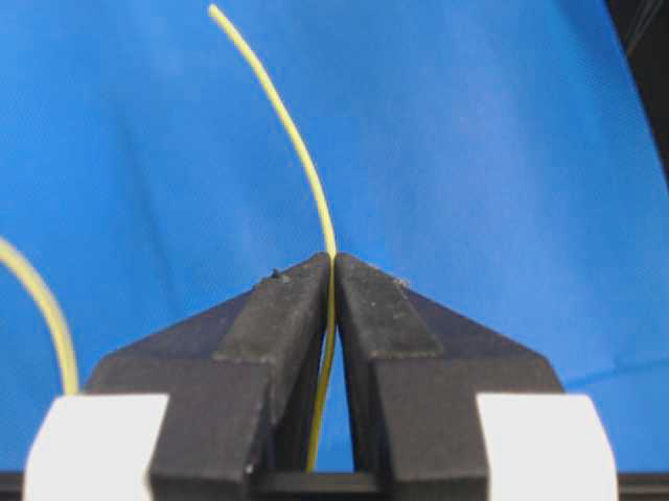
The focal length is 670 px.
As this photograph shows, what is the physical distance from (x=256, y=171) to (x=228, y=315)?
14.1cm

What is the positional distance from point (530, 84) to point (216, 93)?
127 millimetres

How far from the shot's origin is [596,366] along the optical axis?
261 mm

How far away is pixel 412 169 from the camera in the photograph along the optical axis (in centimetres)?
25.8

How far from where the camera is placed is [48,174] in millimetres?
233

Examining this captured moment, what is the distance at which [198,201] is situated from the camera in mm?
242

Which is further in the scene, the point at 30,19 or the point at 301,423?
the point at 30,19

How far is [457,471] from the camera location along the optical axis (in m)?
0.067

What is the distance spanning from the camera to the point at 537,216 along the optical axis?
26.5cm

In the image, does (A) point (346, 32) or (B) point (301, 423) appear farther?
(A) point (346, 32)

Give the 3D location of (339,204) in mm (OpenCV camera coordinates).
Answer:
(6, -16, 251)

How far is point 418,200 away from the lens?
257mm

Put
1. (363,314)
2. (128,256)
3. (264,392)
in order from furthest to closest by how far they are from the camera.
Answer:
(128,256) → (363,314) → (264,392)

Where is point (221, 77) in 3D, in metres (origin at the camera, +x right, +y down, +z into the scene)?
(-0.038, -0.063, 0.250)

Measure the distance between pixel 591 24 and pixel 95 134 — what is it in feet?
0.680

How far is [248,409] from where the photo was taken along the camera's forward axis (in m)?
0.077

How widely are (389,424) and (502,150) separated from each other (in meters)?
0.209

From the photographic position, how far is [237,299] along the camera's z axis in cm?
12.4

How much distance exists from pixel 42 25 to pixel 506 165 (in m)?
0.183

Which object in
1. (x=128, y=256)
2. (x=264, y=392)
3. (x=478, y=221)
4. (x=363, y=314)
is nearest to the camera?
(x=264, y=392)

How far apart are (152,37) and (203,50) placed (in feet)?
0.063

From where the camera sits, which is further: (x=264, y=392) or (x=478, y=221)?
(x=478, y=221)

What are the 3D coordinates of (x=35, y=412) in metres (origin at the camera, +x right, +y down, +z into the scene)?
(-0.096, 0.056, 0.222)
